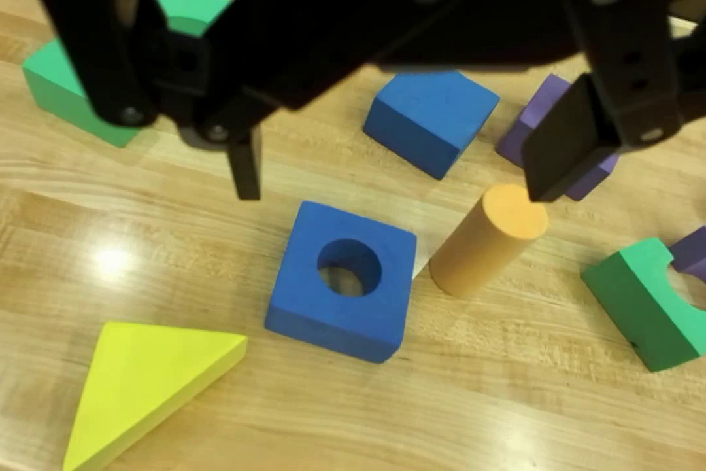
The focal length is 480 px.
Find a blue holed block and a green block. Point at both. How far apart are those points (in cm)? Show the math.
Blue holed block: at (350, 324), depth ≈ 20.9 cm
Green block: at (661, 322), depth ≈ 24.1 cm
Difference in the image plane ≈ 16.0 cm
Depth difference = 24.1 - 20.9 = 3.2 cm
Total distance = sqrt(difference in the image plane^2 + depth difference^2) = sqrt(16.0^2 + 3.2^2) = 16.3 cm
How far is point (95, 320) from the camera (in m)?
0.231
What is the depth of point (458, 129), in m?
0.288
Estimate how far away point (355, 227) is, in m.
0.236
